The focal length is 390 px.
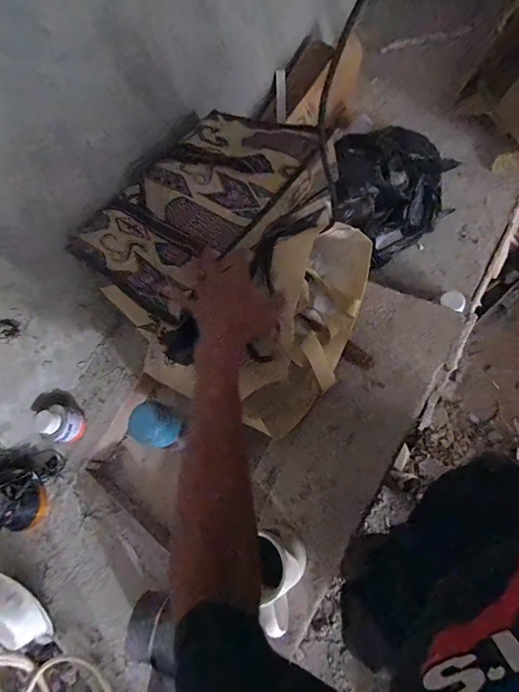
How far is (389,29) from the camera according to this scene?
115.2 cm

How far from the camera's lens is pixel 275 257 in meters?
0.59

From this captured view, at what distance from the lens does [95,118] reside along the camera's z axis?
644 mm

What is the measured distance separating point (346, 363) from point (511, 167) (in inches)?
23.32

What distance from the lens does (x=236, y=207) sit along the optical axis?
22.64 inches

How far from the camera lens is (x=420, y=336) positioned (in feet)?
2.02

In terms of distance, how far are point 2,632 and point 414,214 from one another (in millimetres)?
1033

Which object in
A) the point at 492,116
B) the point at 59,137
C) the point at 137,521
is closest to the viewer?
the point at 59,137

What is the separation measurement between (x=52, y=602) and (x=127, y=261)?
59.8 centimetres

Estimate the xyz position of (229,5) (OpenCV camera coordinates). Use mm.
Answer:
(-58, -657, 743)

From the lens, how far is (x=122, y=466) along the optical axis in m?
0.75

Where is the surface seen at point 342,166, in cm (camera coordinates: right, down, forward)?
(16.4, -35.6, 76.3)

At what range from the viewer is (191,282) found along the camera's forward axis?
563 millimetres

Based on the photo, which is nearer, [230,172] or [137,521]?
[230,172]

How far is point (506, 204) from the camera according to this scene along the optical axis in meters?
0.83

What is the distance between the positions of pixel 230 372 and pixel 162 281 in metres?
0.17

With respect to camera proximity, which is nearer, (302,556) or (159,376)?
(302,556)

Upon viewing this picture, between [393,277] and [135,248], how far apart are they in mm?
520

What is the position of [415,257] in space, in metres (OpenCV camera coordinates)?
(0.332, -0.189, 0.819)

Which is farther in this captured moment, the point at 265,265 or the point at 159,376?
the point at 159,376

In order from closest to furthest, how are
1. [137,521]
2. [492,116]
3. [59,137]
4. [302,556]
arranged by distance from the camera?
[302,556], [59,137], [137,521], [492,116]

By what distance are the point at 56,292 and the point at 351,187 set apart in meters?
0.59

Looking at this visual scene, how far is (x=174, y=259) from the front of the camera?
1.908 feet
